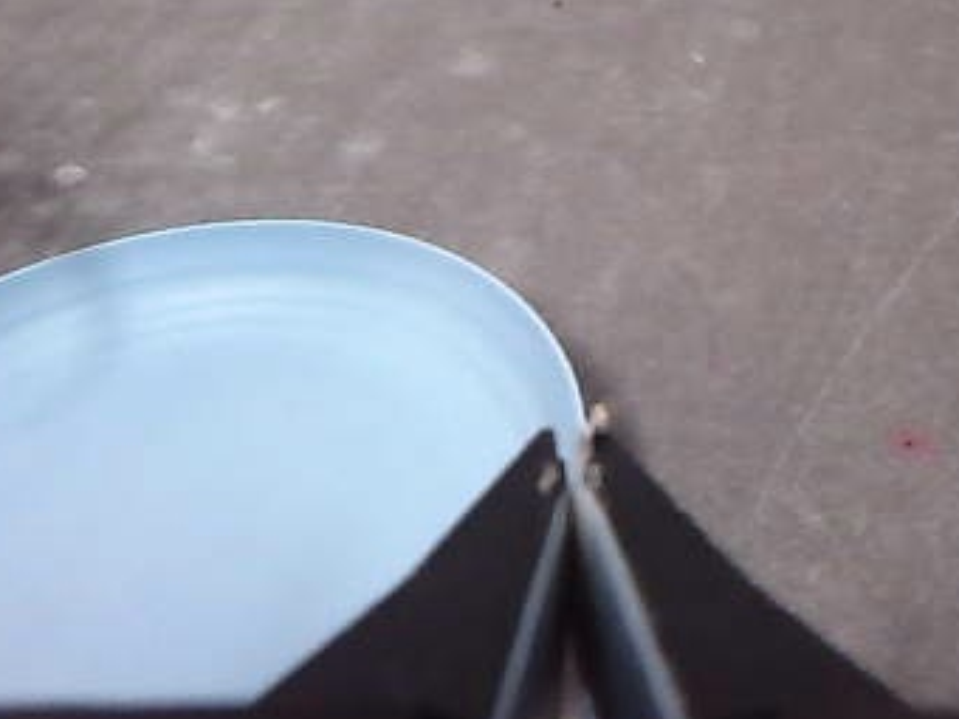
- Move the end effector until it points at the blue plate at pixel x=139, y=466 — how far in each direction, sideways and vertical?
- Needs 104 millimetres to the left and 96 millimetres down to point at the blue plate at pixel x=139, y=466.
- How much reach is still needed along the approach axis to get level with the blue plate at pixel x=139, y=466?
- About 150 millimetres.
